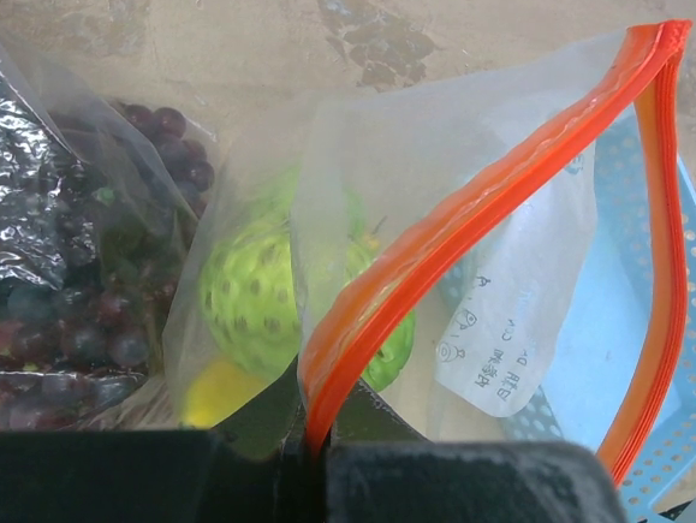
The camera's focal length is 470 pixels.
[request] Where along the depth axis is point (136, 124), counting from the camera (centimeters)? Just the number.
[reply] 25.5
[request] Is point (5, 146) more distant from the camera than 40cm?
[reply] no
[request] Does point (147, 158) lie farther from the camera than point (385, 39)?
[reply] no
